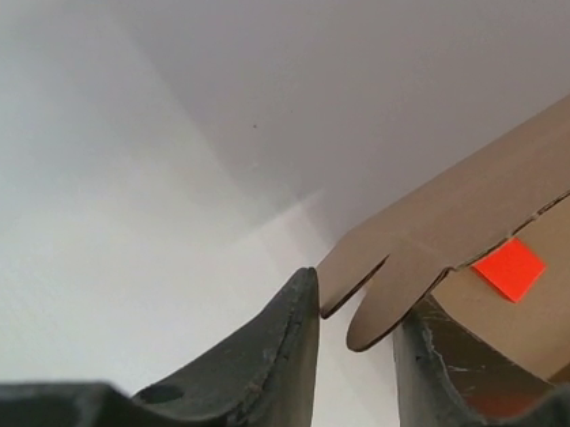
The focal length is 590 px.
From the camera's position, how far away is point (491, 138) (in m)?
0.28

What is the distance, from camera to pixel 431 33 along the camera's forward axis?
0.933ft

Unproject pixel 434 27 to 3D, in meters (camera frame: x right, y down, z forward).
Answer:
(0.075, -0.093, 0.285)

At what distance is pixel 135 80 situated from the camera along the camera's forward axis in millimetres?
282

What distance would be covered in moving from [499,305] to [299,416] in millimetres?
212

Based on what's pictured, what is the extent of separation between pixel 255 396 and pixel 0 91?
0.26 metres

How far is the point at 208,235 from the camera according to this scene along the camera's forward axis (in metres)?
0.28

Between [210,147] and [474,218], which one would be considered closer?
[474,218]

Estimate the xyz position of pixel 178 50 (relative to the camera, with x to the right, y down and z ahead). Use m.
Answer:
(-0.049, -0.076, 0.282)

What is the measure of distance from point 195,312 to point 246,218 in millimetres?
50

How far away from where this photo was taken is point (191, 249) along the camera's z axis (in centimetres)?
28.2

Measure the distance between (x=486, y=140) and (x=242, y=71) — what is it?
12.5 cm

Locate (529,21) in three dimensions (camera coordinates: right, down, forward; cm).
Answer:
(12.6, -9.9, 28.5)

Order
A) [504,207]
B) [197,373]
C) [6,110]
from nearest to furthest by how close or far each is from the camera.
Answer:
[197,373] → [504,207] → [6,110]

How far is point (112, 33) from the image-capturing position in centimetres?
28.2

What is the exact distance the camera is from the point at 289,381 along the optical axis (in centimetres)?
8.7

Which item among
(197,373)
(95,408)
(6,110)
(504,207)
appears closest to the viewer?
(95,408)

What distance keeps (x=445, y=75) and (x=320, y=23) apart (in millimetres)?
67

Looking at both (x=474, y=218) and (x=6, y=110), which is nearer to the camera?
(x=474, y=218)

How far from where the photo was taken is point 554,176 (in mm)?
113

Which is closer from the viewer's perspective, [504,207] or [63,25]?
[504,207]

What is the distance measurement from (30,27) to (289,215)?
0.476 ft

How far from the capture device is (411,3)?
28.4 centimetres
